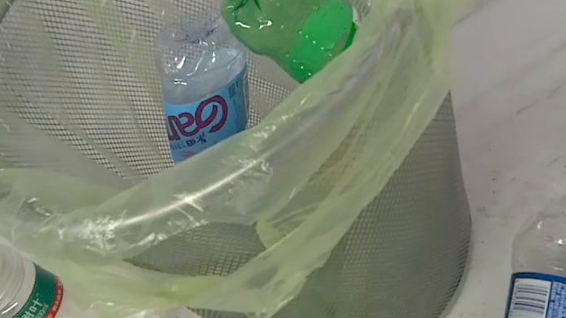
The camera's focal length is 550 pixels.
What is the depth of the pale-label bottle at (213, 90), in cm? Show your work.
True size ~ 5.9 cm
Endpoints: (163, 95), (246, 88)
Size in the image = sqrt((246 - 163)**2 + (95 - 88)**2) = 83 px
Distance from the camera = focal length * true size / size in the image = 550 * 5.9 / 83 = 39.1 cm
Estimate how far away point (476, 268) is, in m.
0.414
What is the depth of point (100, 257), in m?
0.184
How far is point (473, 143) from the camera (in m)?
0.470
